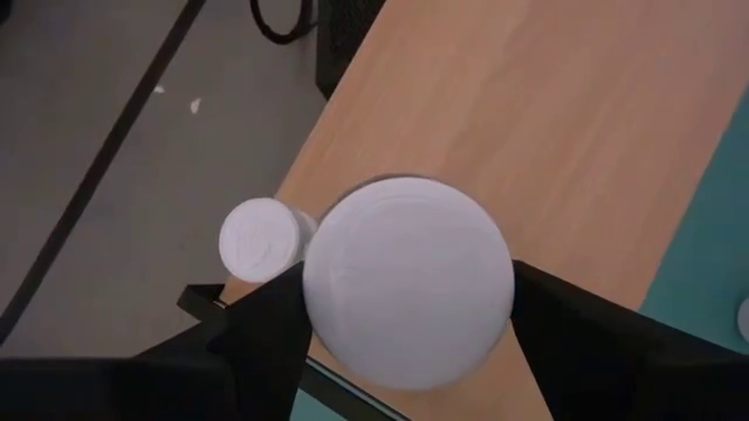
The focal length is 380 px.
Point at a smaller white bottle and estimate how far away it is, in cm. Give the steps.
Location: (260, 239)
Edges: (243, 279), (282, 202)
Span in the image = √((282 − 243)² + (279 − 202)²) = 86 px
Physical span ≈ 3.1 cm
Distance = focal length × physical span / span in the image = 380 × 3.1 / 86 = 13.7 cm
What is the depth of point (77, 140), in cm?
145.9
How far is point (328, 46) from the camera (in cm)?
68.2
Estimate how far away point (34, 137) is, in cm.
149.4
